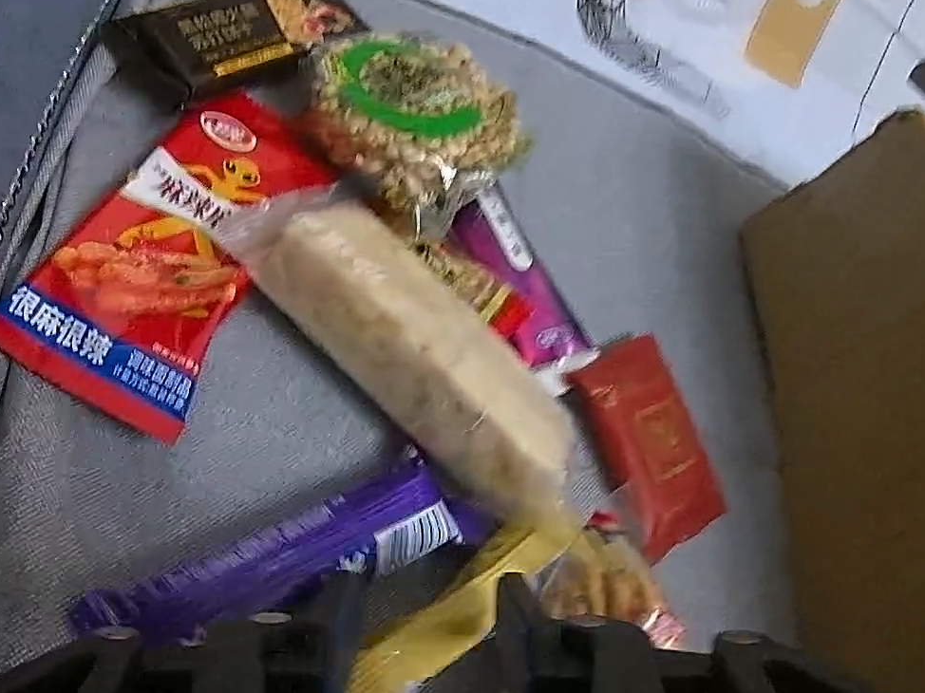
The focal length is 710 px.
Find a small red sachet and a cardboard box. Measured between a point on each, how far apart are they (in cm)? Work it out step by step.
Small red sachet: at (651, 440), depth ≈ 25.4 cm
Cardboard box: at (916, 393), depth ≈ 24.4 cm
Difference in the image plane ≈ 12.2 cm
Depth difference = 25.4 - 24.4 = 1.0 cm
Straight-line distance = √(difference in the image plane² + depth difference²) = √(12.2² + 1.0²) = 12.2 cm
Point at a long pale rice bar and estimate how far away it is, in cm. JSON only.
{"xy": [423, 374], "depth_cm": 20.2}
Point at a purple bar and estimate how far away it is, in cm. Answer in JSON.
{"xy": [280, 559], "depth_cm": 16.6}
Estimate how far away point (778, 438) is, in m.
0.314
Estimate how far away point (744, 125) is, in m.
0.415
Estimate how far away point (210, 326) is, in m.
0.191
